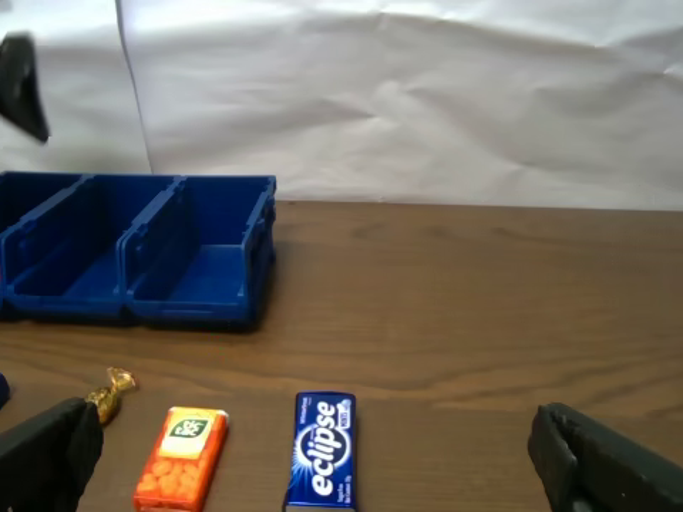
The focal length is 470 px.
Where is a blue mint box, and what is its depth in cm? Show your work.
Location: (323, 470)
Endpoints: (293, 451), (355, 451)
Apparent span = 355 - 293 = 62 px
True span ≈ 3.4 cm
Distance from the camera = focal length · true span / apparent span = 470 · 3.4 / 62 = 25.8 cm
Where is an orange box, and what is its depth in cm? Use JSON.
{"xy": [174, 482], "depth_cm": 25.3}
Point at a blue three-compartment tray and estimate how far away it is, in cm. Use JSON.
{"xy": [145, 248], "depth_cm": 38.5}
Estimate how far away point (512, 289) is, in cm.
44.4
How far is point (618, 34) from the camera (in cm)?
50.4
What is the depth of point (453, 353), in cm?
36.6
